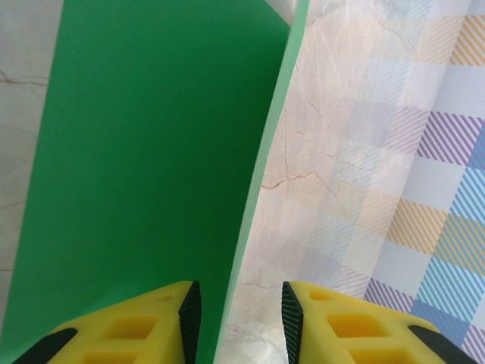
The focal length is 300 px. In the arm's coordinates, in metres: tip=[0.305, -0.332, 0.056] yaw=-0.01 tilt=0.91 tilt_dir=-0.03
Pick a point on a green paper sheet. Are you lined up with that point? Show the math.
Green paper sheet: pixel (165, 98)
Where the gripper would land if lowered straight down: (165, 250)
Gap right in the picture ~ 0.007 m
Gap up in the picture ~ 0.055 m
Picture right, in the arm's axes = (cos(yaw), sin(yaw)) = (cos(-0.01), sin(-0.01)) = (1.000, -0.010)
Picture up, in the arm's axes = (-sin(yaw), cos(yaw)) = (0.010, 1.000)
Move = gap right * picture right + gap up * picture up = 0.007 * (1.000, -0.010) + 0.055 * (0.010, 1.000) = (0.008, 0.055) m
Goal = tip + move = (0.305, -0.332) + (0.008, 0.055) = (0.313, -0.277) m
Length of the move = sqrt(0.008**2 + 0.055**2) = 0.056 m
Lined up (within 0.02 m)? 0.056 >= 0.02, so no
